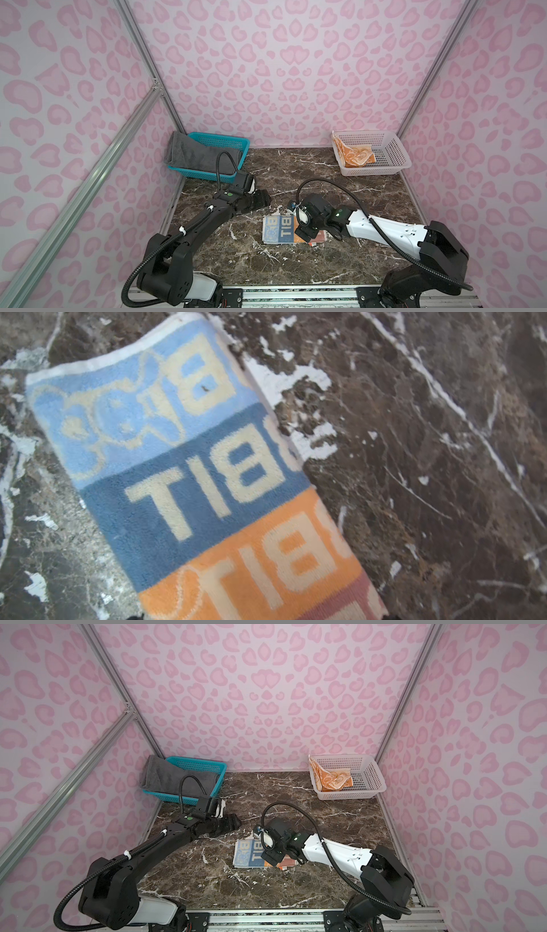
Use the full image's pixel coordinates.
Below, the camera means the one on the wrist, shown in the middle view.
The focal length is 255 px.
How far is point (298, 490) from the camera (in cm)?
16.3
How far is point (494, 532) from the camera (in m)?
0.203
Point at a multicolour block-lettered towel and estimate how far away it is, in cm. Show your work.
Location: (214, 493)
Opposite edges: (131, 582), (309, 482)
Apparent size = √((309 − 131)² + (582 − 482)²) = 204 px
Physical size ≈ 11.8 cm
Depth = focal length × physical size / apparent size = 255 × 11.8 / 204 = 14.8 cm
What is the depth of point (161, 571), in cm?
14.7
